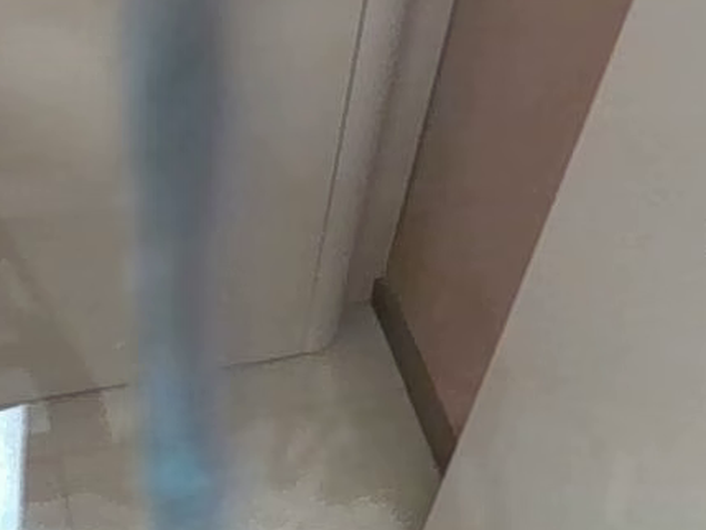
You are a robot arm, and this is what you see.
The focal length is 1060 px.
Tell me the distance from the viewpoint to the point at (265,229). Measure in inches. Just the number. 42.2
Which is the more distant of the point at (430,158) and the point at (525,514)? point at (430,158)
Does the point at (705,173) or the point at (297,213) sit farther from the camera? point at (297,213)
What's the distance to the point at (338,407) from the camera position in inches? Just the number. 46.4
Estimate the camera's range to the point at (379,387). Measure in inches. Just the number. 47.1
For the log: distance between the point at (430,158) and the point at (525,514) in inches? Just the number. 15.8
